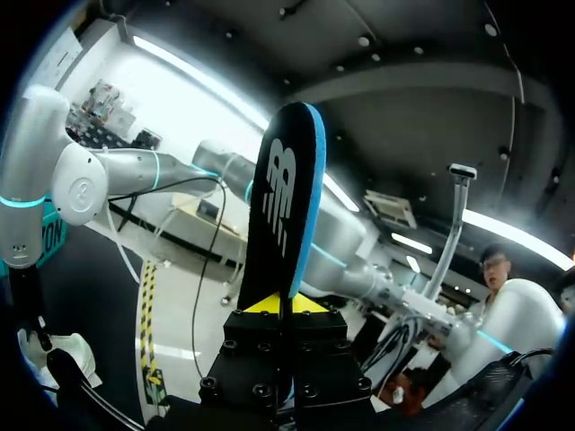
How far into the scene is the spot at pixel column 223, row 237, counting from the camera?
roughly 3.21 m

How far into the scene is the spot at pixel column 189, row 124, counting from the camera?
roughly 2.36 m

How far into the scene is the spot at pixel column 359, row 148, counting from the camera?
roughly 3.18 m

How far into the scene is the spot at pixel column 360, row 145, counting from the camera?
roughly 3.09 m

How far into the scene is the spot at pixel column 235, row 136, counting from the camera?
roughly 2.85 m

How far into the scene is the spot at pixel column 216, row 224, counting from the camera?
roughly 2.63 m

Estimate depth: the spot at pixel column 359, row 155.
roughly 3.36 m

